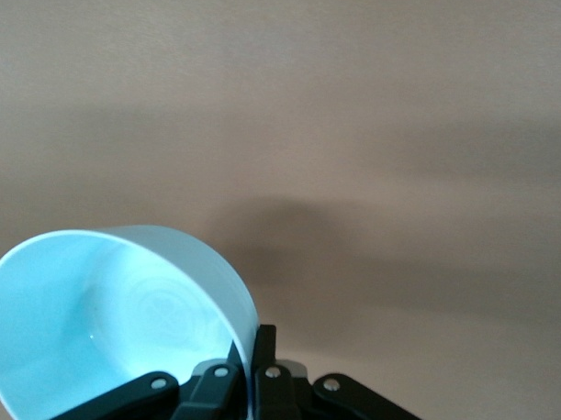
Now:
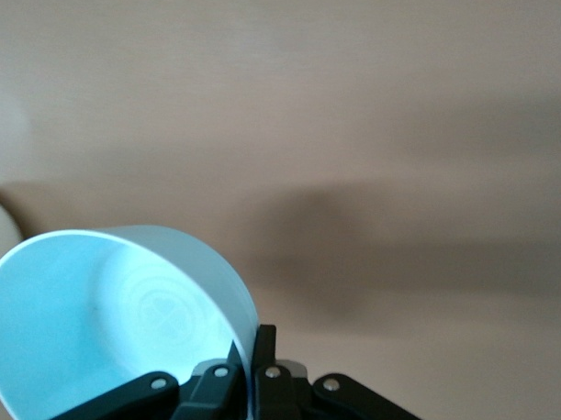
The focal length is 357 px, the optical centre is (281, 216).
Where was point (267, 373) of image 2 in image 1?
on the gripper
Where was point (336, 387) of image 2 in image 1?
on the gripper
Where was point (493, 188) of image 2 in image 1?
[164, 201]
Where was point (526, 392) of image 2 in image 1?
hidden
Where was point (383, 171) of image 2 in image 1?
[82, 175]
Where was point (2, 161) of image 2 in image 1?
out of view
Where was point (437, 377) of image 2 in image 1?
hidden
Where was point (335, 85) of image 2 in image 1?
[36, 93]
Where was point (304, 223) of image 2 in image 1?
[28, 213]
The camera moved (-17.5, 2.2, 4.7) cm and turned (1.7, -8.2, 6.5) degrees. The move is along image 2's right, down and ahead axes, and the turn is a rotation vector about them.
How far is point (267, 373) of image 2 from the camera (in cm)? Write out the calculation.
Same point in image 1: it moves with the camera, so can't triangulate
Depth: about 11.6 cm
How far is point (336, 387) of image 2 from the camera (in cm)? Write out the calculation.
Same point in image 1: it moves with the camera, so can't triangulate
Depth: about 10.6 cm
